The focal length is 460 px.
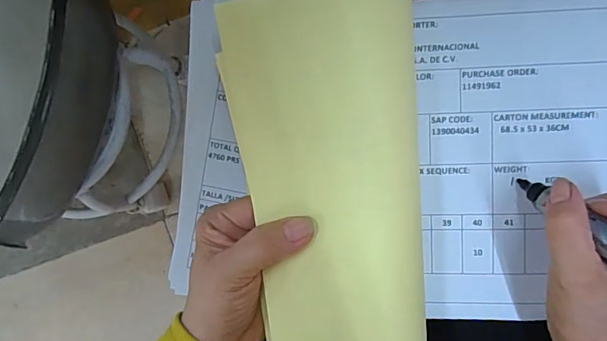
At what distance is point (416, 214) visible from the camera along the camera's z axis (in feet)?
0.876

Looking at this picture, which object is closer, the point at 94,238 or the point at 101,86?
the point at 101,86

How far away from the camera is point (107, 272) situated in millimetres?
778

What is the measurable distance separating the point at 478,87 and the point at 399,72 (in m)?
0.078

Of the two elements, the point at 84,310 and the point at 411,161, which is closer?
the point at 411,161

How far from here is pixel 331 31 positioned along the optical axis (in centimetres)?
24.0

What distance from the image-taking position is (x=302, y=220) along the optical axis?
25.3 cm

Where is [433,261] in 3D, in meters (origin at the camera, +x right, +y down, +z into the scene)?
(0.088, 0.061, 0.305)

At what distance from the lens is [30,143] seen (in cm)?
38.6

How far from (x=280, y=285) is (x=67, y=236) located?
24.22 inches

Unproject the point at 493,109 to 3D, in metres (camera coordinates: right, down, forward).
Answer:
(0.124, -0.039, 0.296)

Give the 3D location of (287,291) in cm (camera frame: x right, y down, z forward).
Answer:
(-0.9, 7.0, 26.6)

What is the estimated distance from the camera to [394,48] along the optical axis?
0.247 meters

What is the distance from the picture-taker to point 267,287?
0.883 feet

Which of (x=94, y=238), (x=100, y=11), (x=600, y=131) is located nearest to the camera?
(x=600, y=131)

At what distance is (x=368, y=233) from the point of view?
253 millimetres

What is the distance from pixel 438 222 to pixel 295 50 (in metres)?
0.149

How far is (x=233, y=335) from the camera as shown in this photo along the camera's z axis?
0.887 ft

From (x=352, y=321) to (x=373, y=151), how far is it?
97 mm

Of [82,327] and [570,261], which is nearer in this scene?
[570,261]

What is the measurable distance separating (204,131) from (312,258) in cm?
12.8

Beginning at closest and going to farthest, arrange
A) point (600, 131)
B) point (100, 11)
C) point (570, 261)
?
point (570, 261)
point (600, 131)
point (100, 11)

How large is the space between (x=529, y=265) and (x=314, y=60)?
0.634 ft
